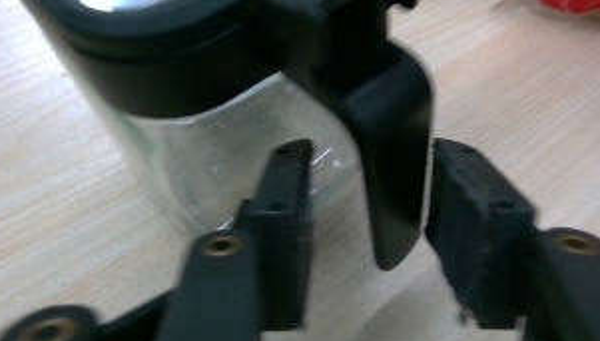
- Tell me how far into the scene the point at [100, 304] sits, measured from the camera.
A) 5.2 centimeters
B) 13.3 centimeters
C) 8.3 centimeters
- B)
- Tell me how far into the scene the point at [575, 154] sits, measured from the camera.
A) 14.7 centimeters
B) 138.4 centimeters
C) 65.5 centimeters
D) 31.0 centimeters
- A)
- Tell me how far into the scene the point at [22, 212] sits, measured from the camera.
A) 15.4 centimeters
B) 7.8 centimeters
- A)
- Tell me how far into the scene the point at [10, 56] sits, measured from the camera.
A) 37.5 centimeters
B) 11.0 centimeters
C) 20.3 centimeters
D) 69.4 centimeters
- C)
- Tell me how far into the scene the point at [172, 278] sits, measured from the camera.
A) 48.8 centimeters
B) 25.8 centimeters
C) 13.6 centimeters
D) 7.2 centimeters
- C)
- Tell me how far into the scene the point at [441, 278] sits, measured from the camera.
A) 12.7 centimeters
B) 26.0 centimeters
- A)
